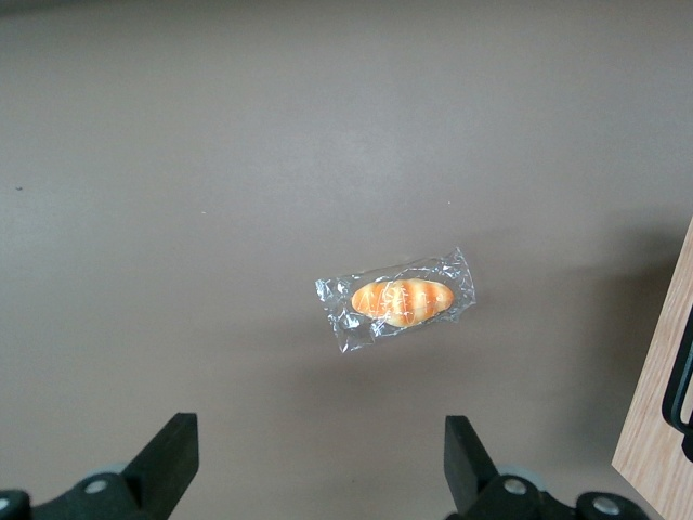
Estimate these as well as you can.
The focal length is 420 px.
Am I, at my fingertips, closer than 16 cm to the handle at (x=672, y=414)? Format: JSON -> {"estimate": false}
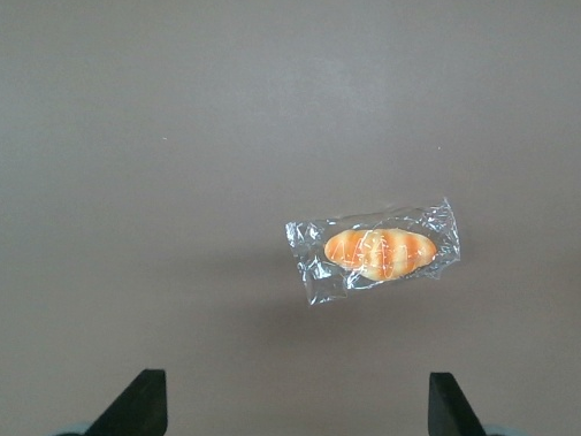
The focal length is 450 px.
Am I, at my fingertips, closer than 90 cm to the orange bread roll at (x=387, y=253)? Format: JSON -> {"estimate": true}
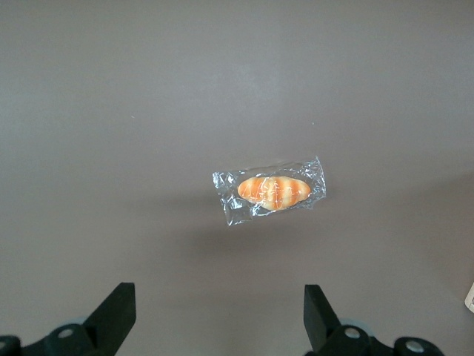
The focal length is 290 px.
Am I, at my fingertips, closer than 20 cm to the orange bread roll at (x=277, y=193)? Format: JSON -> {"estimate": false}
